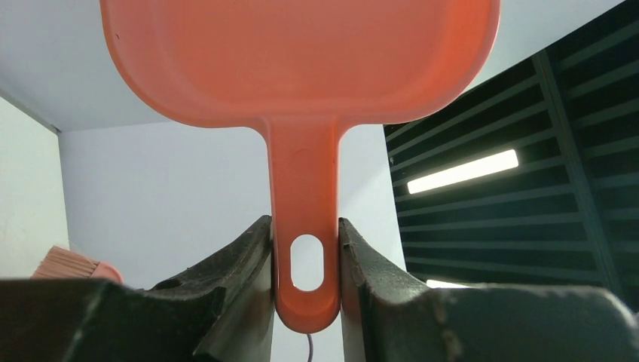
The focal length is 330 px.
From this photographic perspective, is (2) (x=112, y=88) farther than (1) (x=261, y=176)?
No

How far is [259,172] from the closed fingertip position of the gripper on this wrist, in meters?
0.822

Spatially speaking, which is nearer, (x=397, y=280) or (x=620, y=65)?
(x=397, y=280)

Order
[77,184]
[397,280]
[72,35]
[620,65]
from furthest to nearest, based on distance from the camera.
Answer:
[620,65] > [77,184] > [72,35] > [397,280]

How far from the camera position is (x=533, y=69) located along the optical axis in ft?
5.649

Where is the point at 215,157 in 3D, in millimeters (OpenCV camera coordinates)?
(-292, -79, 927)

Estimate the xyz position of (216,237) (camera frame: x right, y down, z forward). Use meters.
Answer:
(-0.275, 0.142, 0.888)

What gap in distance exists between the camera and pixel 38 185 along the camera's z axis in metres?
0.661

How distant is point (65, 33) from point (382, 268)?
2.074ft

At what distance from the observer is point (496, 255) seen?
2083 mm

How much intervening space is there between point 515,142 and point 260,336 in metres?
2.109

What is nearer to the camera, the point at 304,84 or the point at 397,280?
the point at 397,280

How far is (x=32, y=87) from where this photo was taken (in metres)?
0.616

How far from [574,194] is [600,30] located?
2.535ft

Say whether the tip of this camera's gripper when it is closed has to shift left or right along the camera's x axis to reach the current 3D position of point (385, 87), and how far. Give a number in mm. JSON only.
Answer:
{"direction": "right", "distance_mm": 29}

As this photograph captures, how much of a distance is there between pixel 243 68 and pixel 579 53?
2004 mm

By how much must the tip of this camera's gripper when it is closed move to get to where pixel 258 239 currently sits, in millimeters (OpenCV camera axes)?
(-15, 1, -41)

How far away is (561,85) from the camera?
1623mm

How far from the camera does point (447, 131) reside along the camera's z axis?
2.195 meters

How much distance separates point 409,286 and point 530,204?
2145 millimetres

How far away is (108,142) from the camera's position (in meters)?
0.861

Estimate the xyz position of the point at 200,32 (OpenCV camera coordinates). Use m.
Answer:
(-0.041, -0.053, 0.112)

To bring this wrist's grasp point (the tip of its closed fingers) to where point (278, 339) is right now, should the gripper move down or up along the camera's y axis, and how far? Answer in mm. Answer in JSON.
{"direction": "down", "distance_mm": 390}

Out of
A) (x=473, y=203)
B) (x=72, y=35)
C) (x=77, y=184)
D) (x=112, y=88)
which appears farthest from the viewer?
(x=473, y=203)

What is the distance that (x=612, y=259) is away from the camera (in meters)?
1.576

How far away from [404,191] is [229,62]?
8.193 feet

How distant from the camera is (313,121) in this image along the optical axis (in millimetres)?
115
